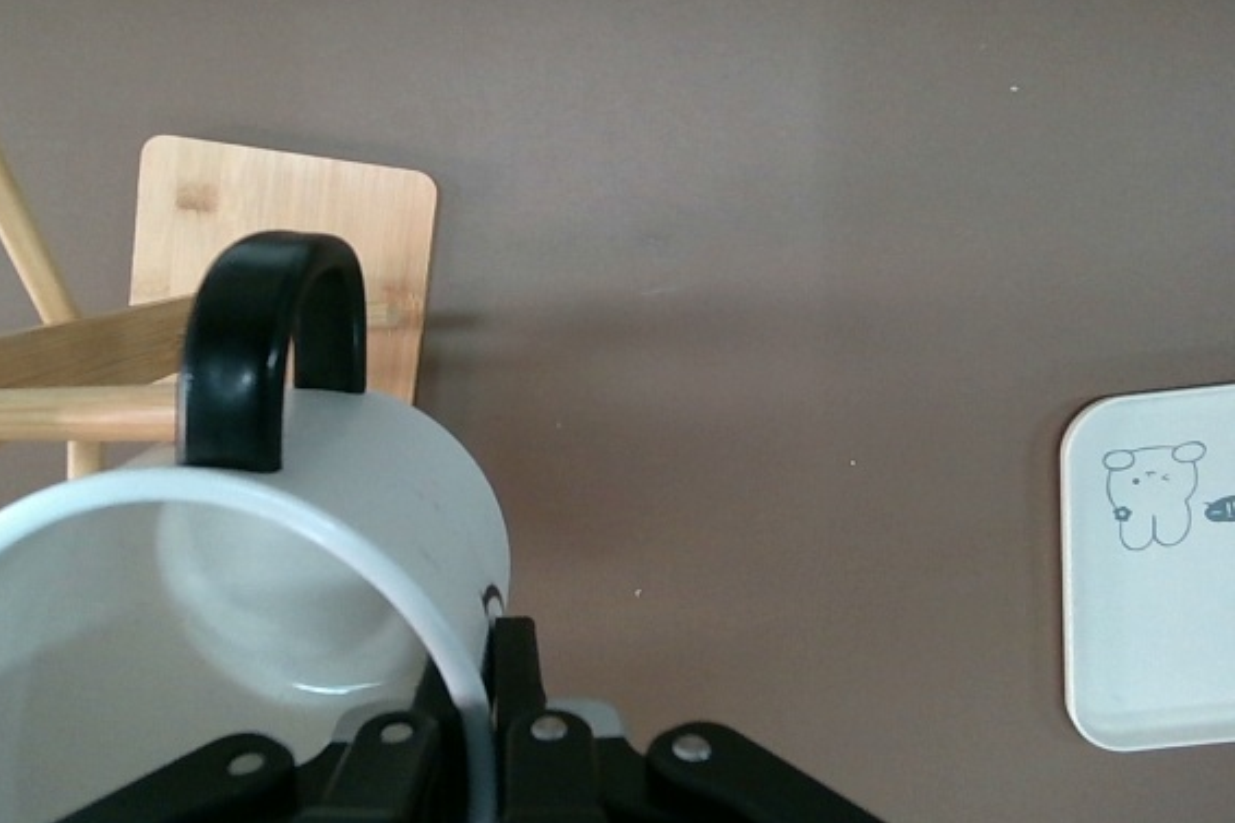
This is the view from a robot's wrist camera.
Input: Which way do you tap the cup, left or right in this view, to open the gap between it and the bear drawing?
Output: Left.
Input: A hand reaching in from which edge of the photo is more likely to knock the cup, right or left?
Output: Left.
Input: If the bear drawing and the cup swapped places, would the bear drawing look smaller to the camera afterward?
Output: No.
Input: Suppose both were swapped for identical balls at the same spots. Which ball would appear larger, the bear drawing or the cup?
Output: The cup.
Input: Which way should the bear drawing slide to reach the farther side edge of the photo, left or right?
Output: Left.
